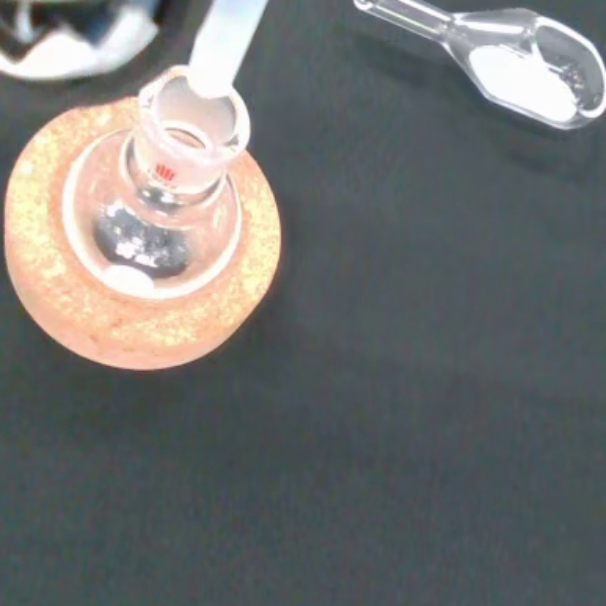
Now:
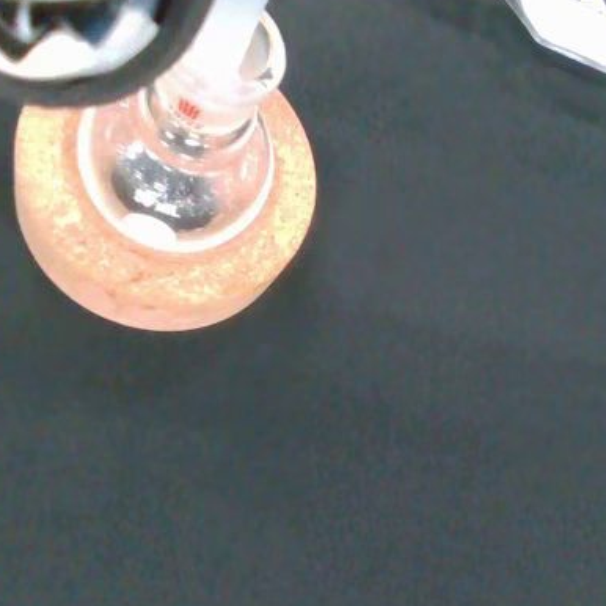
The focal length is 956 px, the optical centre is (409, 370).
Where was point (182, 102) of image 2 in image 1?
[159, 166]
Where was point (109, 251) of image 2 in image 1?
[91, 300]
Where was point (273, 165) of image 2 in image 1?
[241, 218]
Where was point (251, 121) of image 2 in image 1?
[221, 180]
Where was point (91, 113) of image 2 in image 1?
[75, 175]
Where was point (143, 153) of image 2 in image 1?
[122, 210]
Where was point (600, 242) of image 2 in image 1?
[547, 280]
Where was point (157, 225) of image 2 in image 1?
[136, 274]
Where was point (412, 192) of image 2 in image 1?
[371, 237]
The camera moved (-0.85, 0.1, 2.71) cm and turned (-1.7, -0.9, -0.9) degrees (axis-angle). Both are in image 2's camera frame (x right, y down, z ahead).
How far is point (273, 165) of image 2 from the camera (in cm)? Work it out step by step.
Match in image 1: (241, 218)
Lens distortion: small
Corrected for the turn = (241, 218) rotated by (1.7, 0.9, 0.9) degrees = (258, 187)
Parallax in y = 187 - 165 = 22 px
Pixels from centre = 187 - 370 = -183 px
Depth = (focal length * move down - pixels from centre * move ahead) / parallax = (956 * 0.1 - (-183) * 2.71) / 22 = (95.6 - (-495.93)) / 22 = 591.53 / 22 = 26.9 cm
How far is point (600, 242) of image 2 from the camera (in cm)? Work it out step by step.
Match in image 1: (547, 280)
Lens distortion: small
Corrected for the turn = (547, 280) rotated by (1.7, 0.9, 0.9) degrees = (564, 253)
Parallax in x = 564 - 600 = -36 px
Pixels from centre = 564 - 409 = 155 px
Depth = (focal length * move right - pixels from centre * move ahead) / parallax = (956 * (-0.85) - 155 * 2.71) / (-36) = (-812.6 - 420.05) / (-36) = -1232.65 / (-36) = 34.2 cm
